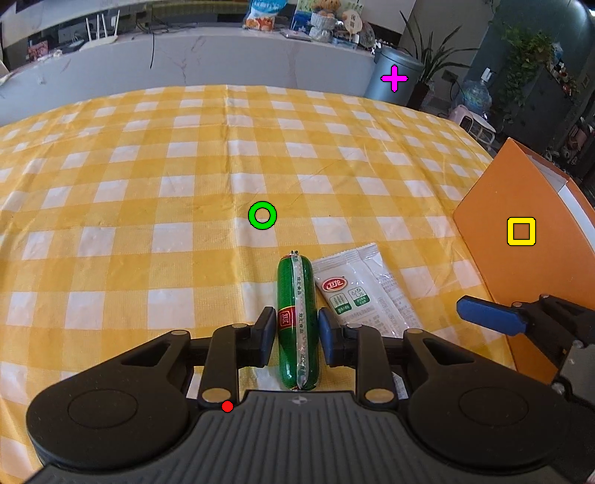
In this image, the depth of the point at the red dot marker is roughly 57 mm.
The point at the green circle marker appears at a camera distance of 218 mm.
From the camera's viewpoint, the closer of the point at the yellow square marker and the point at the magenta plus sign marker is the point at the yellow square marker.
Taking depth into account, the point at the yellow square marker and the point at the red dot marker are 261 mm apart.
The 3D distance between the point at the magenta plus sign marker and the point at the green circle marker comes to 1417 mm.
